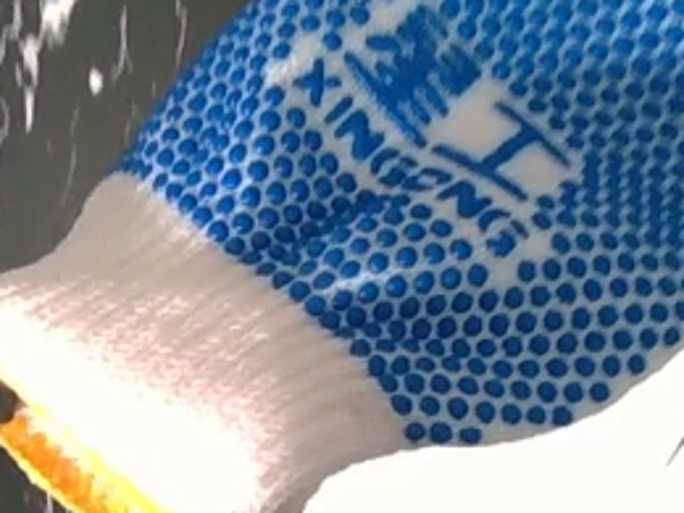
**Which is nearer to the camera, would you say: pixel 101,351 or pixel 27,48?**
pixel 101,351

**Let me know the depth of pixel 356,401. (Unit: centimetres) Leave out the unit.**
14.3

**I want to know how far pixel 319,403 is from the camera. (Unit: centimetres) Leave out the unit.**
14.2

**How far away does pixel 306,324 sit from the point where this was shot (centimetres)? Leave out the unit.**
14.9

**If I'm looking through this camera, how far away is pixel 309,72 (centimetres)? Leave out the unit.**
17.0

**Estimate the camera's range to pixel 59,306. (Unit: centimetres) Leave out the unit.**
15.8

